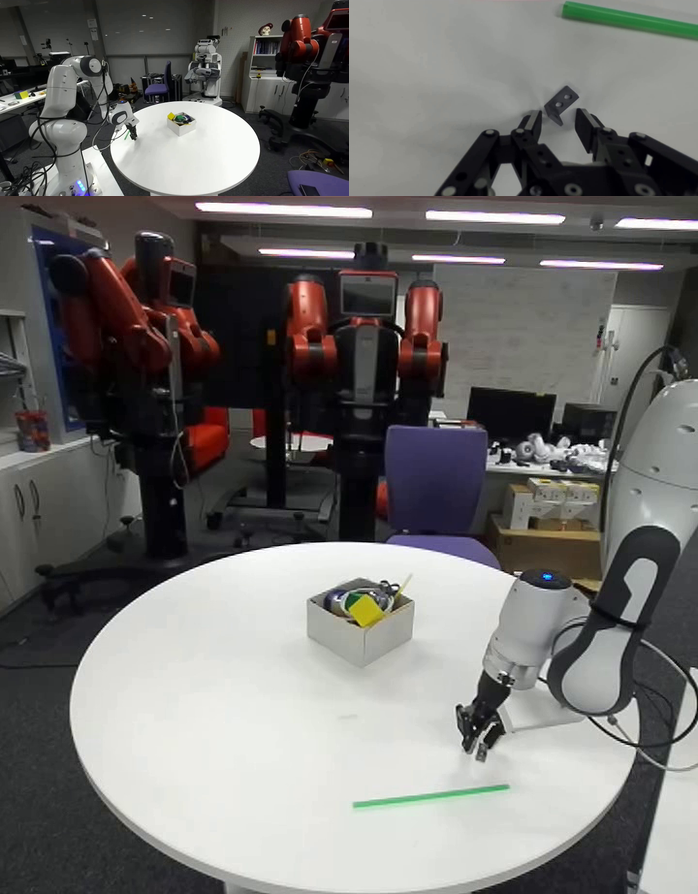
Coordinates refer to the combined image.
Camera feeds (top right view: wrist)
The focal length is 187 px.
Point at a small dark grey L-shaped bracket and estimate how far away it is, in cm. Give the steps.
Location: (564, 101)
Opposite edges: (550, 118), (574, 91)
Span in pixels = sqrt((574 - 550)^2 + (118 - 91)^2) = 36 px
Real span ≈ 3.0 cm
Depth = focal length * real span / span in pixels = 187 * 3.0 / 36 = 15.6 cm
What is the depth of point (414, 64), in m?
0.133
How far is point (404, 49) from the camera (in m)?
0.128
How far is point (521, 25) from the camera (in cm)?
12.9
